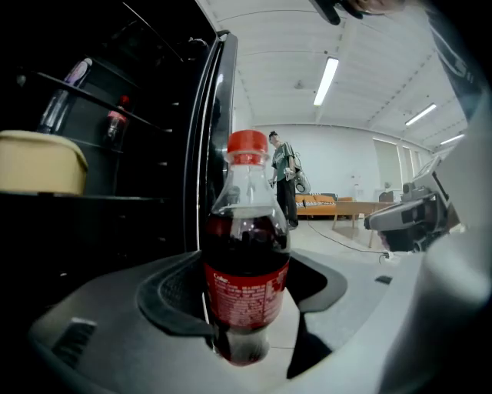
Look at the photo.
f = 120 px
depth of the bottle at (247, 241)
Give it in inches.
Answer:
3.3 inches
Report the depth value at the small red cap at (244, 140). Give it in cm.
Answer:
9.9 centimeters
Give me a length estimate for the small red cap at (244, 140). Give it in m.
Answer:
0.036 meters
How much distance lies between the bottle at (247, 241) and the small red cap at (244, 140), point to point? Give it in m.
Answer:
0.086 meters
